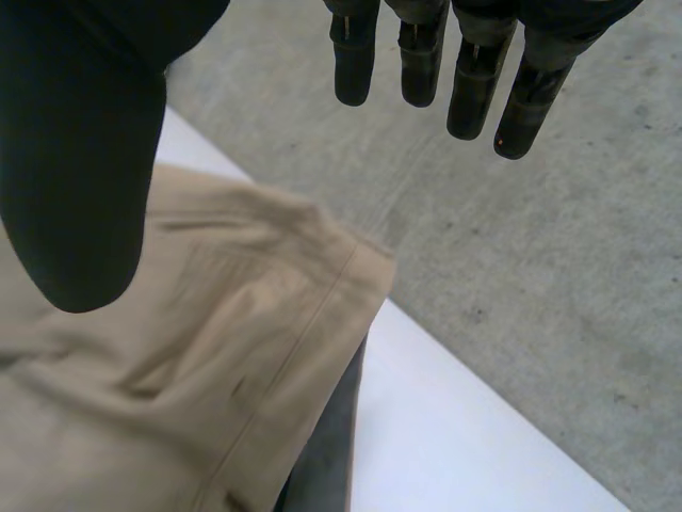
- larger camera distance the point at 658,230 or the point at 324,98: The point at 324,98.
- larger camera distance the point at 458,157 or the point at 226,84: The point at 226,84.
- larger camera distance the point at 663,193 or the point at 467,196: The point at 467,196.
